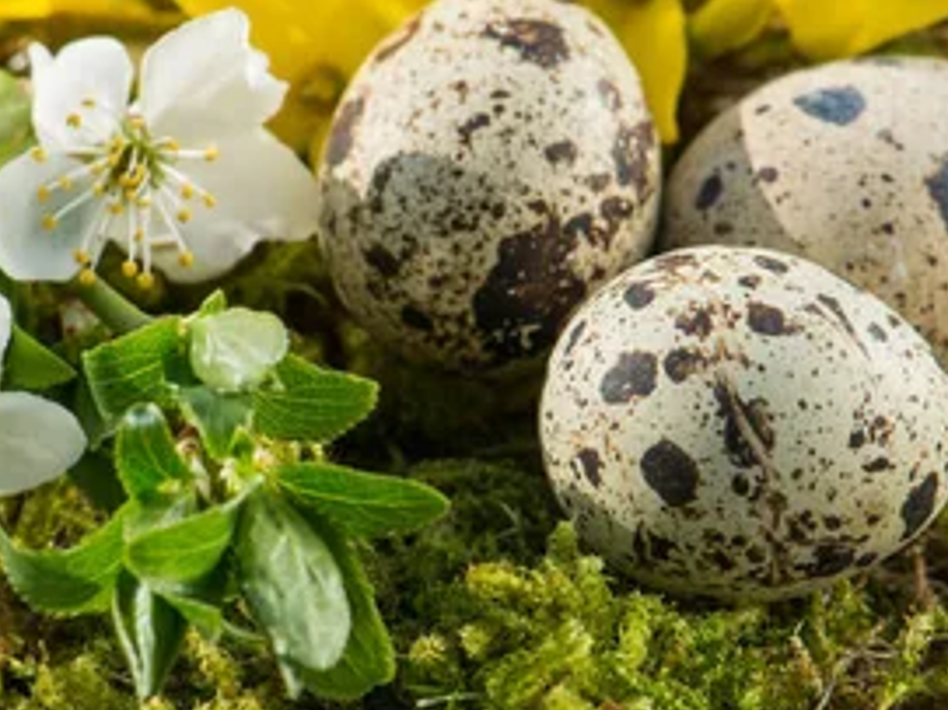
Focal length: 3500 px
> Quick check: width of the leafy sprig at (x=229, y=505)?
1.2 inches or so.
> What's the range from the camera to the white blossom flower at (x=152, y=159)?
Estimated at 11.3 inches.
